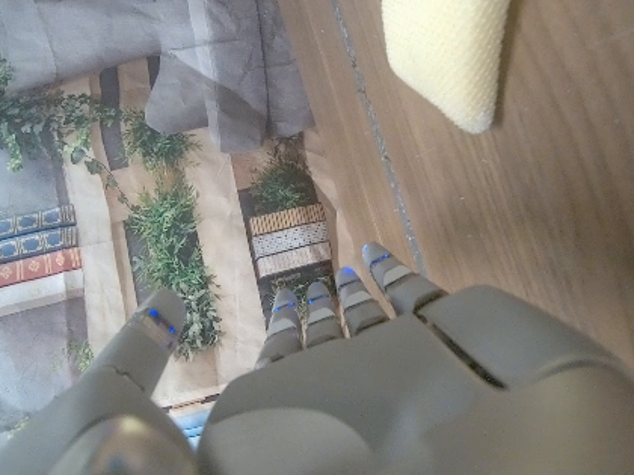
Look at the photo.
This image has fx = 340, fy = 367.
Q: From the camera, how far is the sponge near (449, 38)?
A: around 5.2 inches
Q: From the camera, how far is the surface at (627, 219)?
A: around 4.1 inches
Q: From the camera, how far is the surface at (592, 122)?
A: around 4.3 inches
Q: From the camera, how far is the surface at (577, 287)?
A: around 5.1 inches
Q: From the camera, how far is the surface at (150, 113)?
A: around 21.6 inches
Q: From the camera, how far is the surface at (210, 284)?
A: around 20.5 inches
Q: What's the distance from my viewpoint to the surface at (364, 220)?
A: around 16.9 inches
